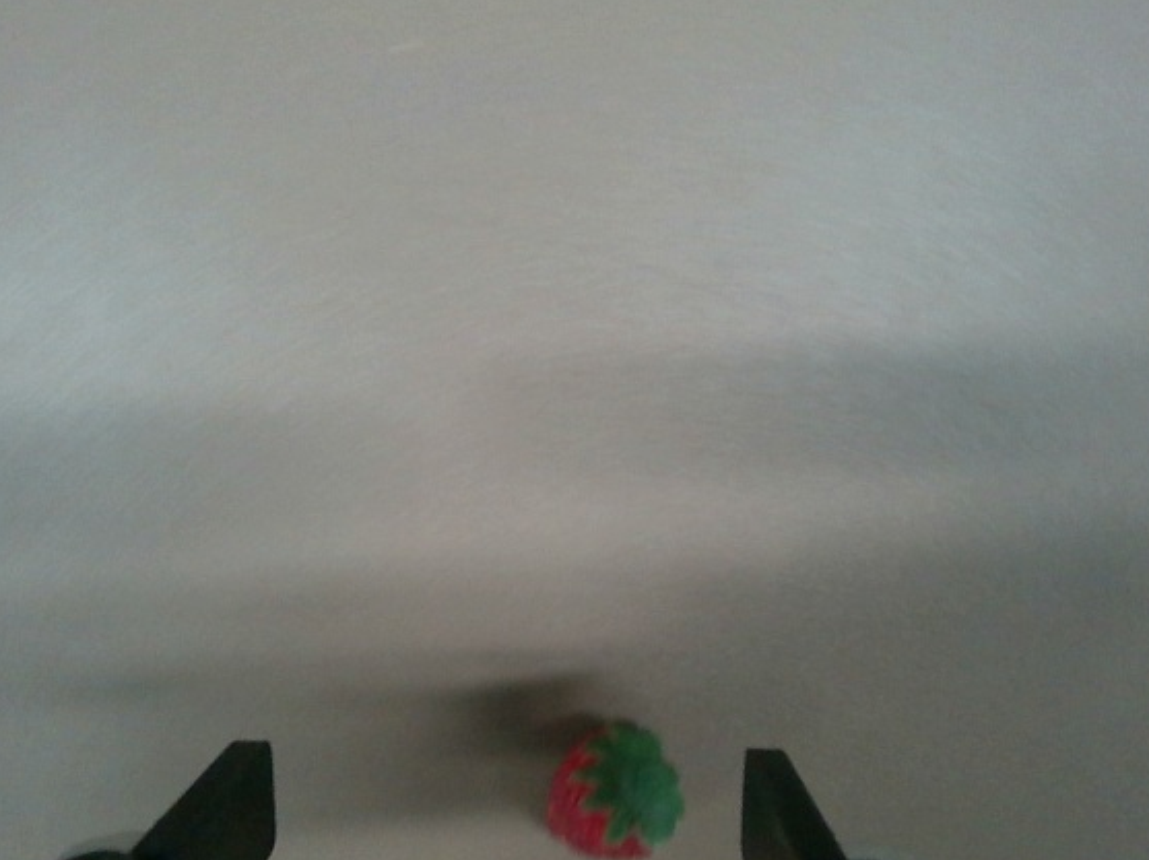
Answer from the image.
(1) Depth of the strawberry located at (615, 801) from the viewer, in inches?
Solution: Looks like 7.1 inches.
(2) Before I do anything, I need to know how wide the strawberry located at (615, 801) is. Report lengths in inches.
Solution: I'd say 1.1 inches.
